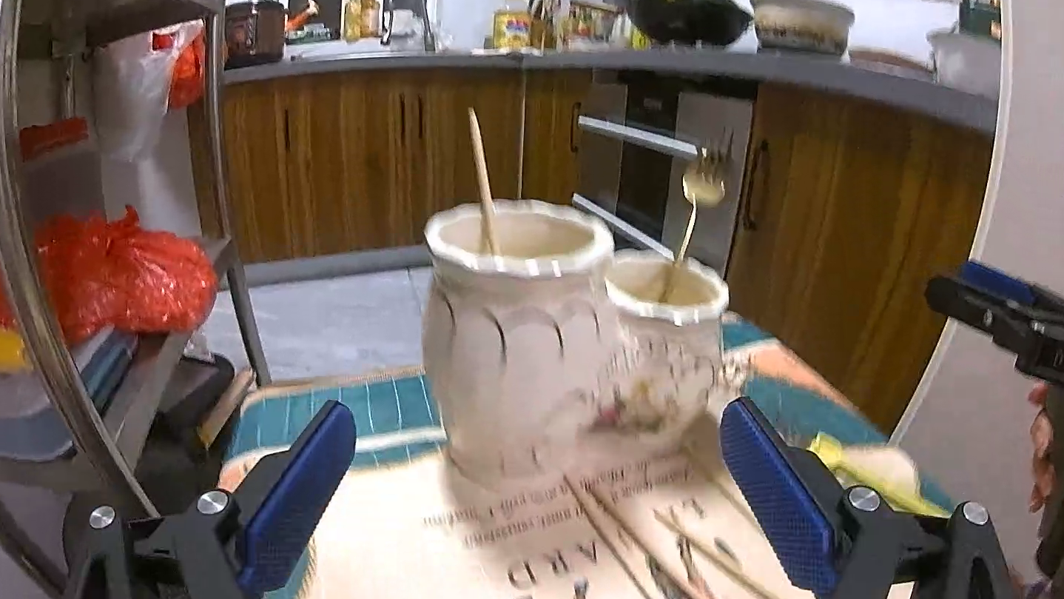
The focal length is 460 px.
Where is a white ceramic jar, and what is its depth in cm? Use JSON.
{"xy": [521, 324], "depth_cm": 18.0}
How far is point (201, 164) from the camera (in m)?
1.22
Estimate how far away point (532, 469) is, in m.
0.21
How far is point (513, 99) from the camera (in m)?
1.55
